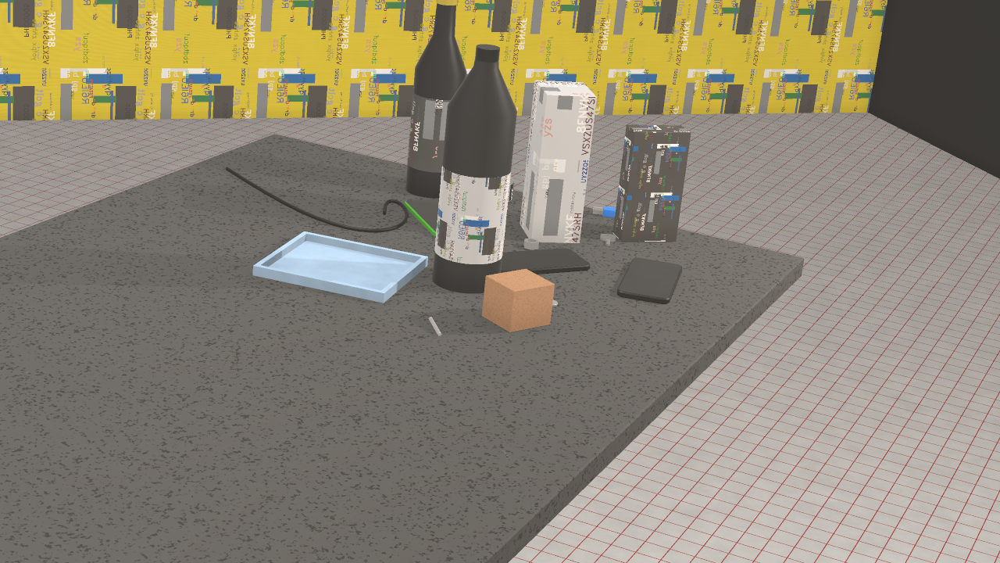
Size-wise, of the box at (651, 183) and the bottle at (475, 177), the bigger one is the bottle.
